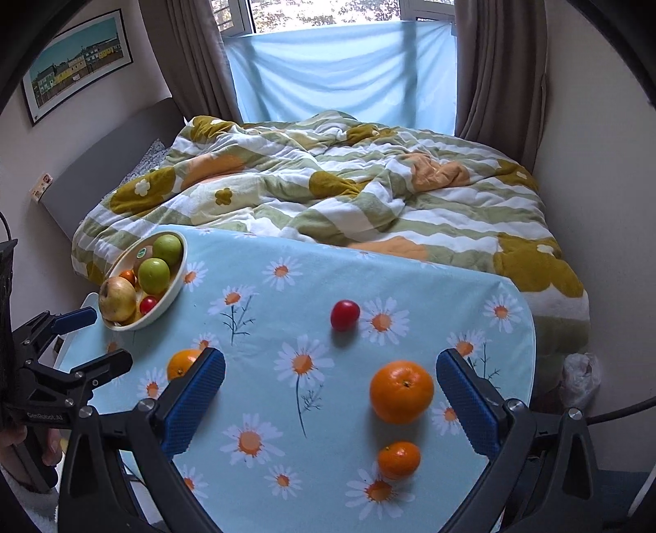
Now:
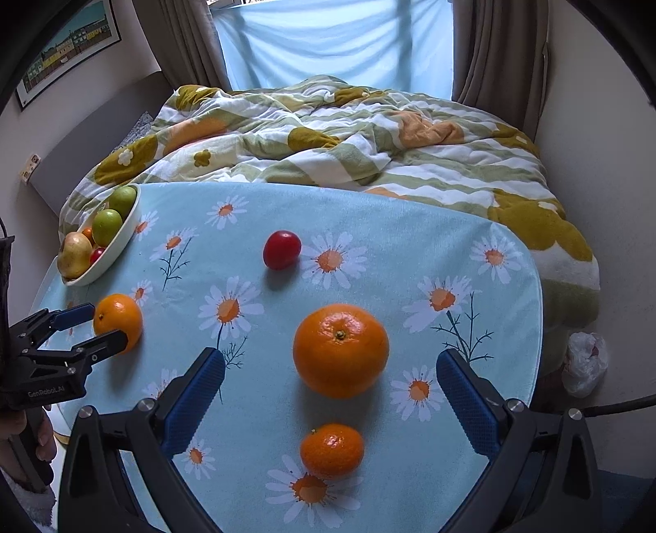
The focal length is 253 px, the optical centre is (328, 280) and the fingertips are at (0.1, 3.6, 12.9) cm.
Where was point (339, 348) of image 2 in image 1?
[407, 393]
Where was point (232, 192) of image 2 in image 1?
[284, 253]
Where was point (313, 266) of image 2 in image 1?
[368, 327]
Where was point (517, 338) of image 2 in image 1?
[517, 374]
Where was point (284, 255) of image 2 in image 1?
[348, 320]
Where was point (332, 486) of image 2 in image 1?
[395, 486]
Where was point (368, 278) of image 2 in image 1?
[412, 335]
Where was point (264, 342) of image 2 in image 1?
[337, 388]
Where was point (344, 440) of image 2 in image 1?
[410, 451]
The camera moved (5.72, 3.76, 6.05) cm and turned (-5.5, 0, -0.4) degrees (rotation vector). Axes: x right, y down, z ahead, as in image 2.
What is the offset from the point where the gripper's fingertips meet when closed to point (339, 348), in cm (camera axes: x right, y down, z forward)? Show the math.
Match in image 1: (407, 393)
Lens distortion: too large to triangulate
Estimated depth: about 13.1 cm
Right of the camera = (x - centre x) * depth / focal length = (339 - 328) * 13.1 / 253 = 0.6 cm
Down from the camera = (y - centre y) * depth / focal length = (348 - 280) * 13.1 / 253 = 3.5 cm
From the fingertips = (right, down, depth) - fingertips = (0.6, 3.5, 13.1) - (0.1, 3.6, 12.9) = (0.5, -0.1, 0.2) cm
Between the fingers? yes
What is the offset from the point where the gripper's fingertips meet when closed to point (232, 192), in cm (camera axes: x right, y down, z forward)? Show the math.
Match in image 1: (284, 253)
Lens distortion: too large to triangulate
Estimated depth: about 28.8 cm
Right of the camera: about -12.1 cm
Down from the camera: about -11.0 cm
From the fingertips = (right, down, depth) - fingertips = (-12.1, -11.0, 28.8) - (0.1, 3.6, 12.9) = (-12.2, -14.6, 15.9) cm
Between the fingers? no
